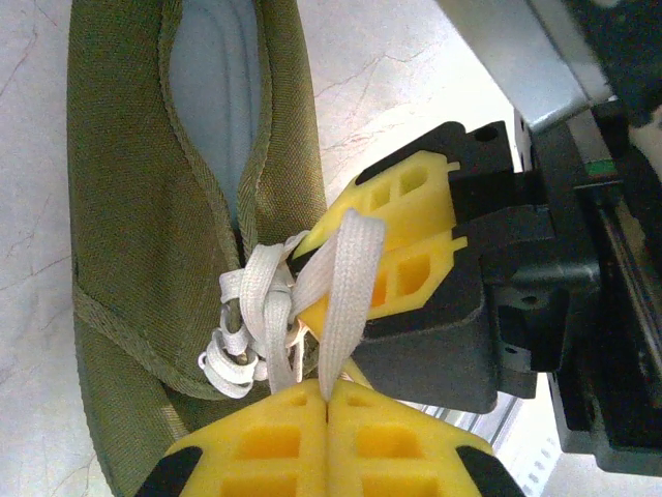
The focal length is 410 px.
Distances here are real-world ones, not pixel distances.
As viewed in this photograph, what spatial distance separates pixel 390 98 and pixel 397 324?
166 millimetres

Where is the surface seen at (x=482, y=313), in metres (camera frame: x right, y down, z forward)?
(0.031, 0.012, 0.080)

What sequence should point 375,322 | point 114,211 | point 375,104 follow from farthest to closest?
point 375,104 > point 114,211 > point 375,322

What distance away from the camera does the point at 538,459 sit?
321 millimetres

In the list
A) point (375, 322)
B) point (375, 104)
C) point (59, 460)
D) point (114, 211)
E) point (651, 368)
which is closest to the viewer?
point (651, 368)

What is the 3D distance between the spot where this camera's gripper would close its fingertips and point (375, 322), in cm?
2.1

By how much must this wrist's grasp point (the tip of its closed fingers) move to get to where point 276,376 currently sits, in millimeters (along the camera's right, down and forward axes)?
(-13, -3, 11)

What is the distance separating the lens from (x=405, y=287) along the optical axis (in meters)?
0.10

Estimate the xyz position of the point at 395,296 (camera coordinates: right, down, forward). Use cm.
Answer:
(1.7, 1.1, 9.6)

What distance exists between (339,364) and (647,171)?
0.08 m

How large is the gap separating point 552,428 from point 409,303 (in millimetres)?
317

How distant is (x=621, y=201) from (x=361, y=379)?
0.246 ft

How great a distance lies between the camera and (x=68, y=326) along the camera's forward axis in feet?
0.52

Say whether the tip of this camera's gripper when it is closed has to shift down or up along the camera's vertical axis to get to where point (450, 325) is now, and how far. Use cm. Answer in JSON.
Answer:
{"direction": "up", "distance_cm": 2.0}

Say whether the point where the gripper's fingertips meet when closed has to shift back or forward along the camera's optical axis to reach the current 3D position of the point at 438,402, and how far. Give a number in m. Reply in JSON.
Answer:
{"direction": "forward", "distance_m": 0.022}

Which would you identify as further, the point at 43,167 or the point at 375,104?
the point at 375,104

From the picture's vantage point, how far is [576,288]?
0.244ft

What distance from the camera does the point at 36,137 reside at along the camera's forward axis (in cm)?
14.7

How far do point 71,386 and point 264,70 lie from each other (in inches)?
5.87

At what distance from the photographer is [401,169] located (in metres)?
0.12

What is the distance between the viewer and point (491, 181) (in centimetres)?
10.2

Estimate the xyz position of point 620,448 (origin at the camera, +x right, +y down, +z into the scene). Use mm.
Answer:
(57, 38, 77)

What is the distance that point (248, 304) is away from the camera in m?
0.11

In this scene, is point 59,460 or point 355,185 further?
point 59,460

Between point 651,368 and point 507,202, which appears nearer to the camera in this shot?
point 651,368

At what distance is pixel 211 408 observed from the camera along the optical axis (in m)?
0.15

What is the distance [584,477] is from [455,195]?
0.39 metres
